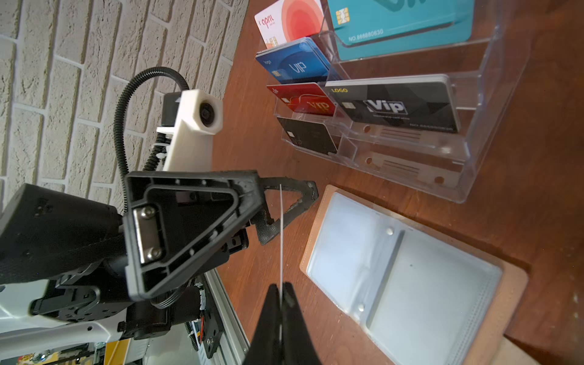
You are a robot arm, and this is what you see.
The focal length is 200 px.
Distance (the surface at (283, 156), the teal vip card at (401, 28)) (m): 0.220
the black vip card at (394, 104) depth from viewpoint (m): 0.145
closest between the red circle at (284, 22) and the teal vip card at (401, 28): teal vip card
